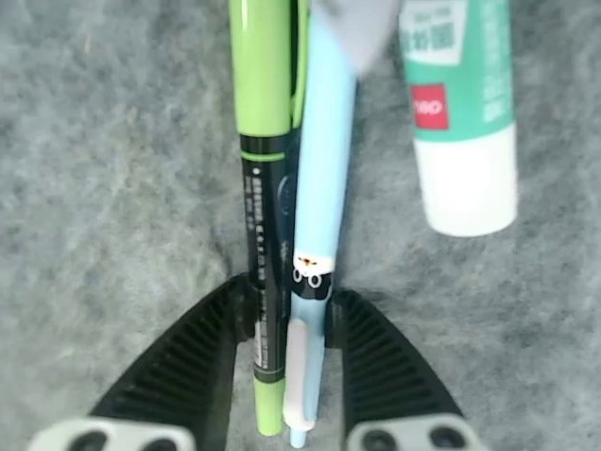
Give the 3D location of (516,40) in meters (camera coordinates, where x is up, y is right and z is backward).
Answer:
(0.040, 0.046, -0.091)

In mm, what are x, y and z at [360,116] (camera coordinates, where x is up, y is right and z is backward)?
(25, 14, -99)

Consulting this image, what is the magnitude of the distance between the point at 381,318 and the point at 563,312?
0.188ft

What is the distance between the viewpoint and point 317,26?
0.084 m

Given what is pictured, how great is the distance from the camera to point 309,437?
15.1 cm

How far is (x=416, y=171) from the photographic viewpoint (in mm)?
104

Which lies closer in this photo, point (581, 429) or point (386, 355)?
point (386, 355)

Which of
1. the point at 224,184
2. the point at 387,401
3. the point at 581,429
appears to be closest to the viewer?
the point at 387,401

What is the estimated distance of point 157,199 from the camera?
0.367ft

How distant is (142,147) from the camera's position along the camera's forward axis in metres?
0.106

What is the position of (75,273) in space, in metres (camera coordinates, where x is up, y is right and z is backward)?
(-0.014, -0.064, -0.123)

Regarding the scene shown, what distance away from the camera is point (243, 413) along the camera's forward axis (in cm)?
14.7

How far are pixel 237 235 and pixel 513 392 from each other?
0.102 m

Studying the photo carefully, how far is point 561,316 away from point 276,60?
0.348ft

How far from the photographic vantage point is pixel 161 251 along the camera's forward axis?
11.9cm

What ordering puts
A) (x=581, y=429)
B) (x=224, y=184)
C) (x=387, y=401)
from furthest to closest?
(x=581, y=429) → (x=224, y=184) → (x=387, y=401)

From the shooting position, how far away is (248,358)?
0.430ft

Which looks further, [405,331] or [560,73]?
[405,331]

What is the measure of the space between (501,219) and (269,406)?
86mm

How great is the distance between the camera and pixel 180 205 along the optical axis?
0.112 metres

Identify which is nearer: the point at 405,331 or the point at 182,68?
the point at 182,68

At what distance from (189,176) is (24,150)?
41mm

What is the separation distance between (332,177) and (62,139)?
0.218ft
